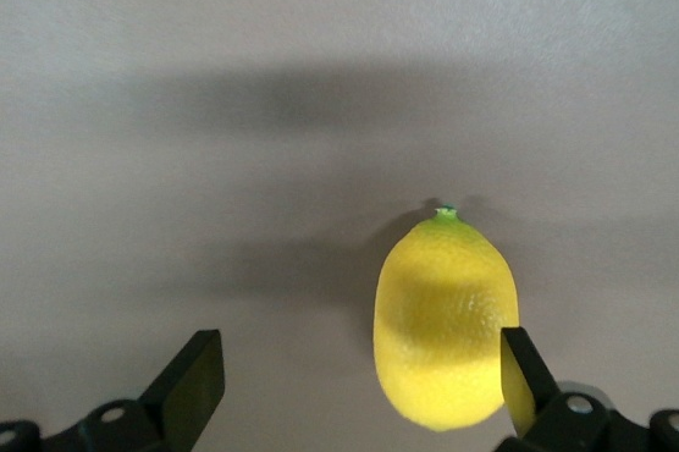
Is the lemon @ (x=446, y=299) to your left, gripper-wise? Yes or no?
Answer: no
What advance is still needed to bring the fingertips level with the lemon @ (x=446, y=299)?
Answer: 12 millimetres ahead.
